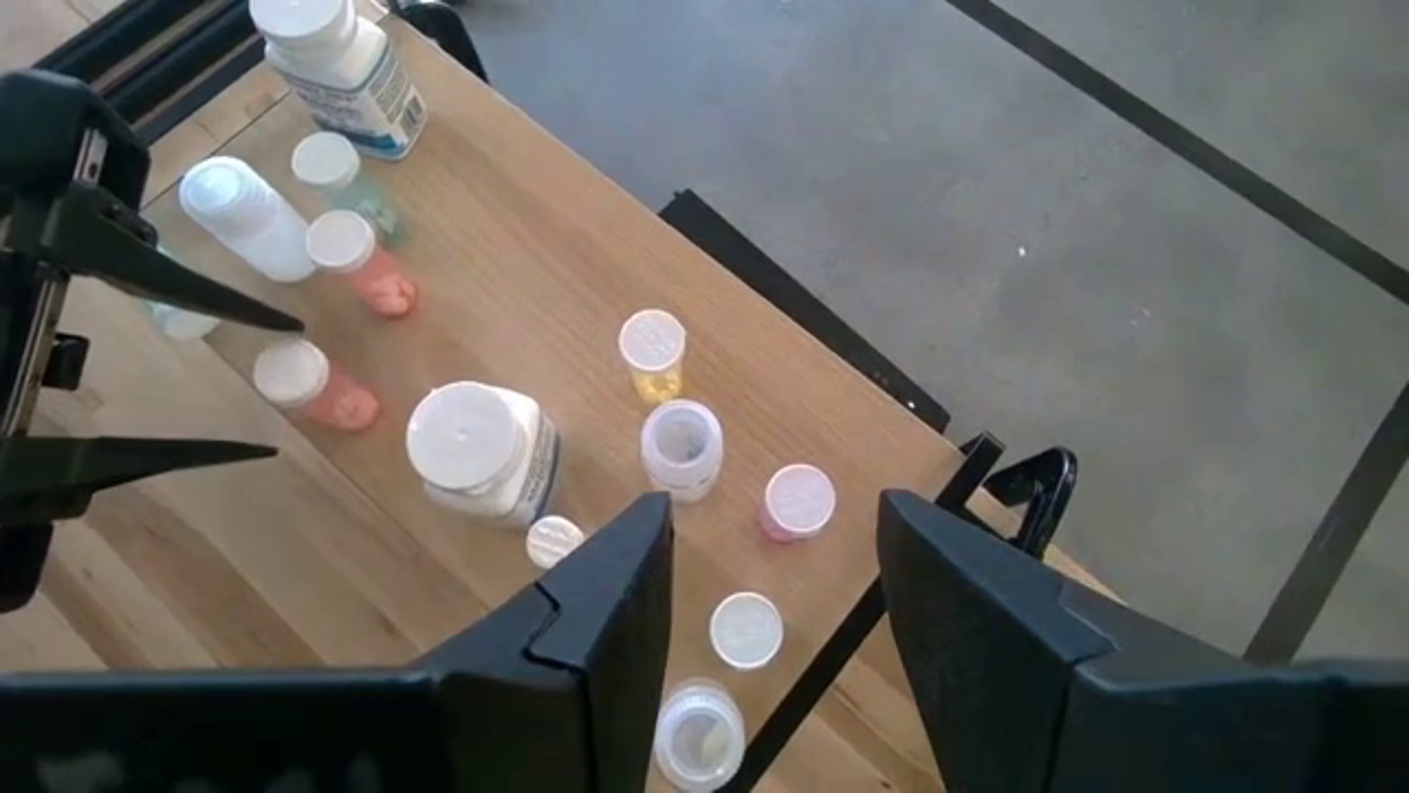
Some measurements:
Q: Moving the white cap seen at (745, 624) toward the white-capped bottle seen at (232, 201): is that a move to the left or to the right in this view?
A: Left.
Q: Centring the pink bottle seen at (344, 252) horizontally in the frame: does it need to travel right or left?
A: Right.
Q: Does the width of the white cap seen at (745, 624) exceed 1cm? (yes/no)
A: Yes.
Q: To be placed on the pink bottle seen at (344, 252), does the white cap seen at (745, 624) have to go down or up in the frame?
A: Up.
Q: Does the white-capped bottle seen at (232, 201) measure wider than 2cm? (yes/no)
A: Yes.
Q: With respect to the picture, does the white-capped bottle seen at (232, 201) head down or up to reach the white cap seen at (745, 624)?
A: Down.
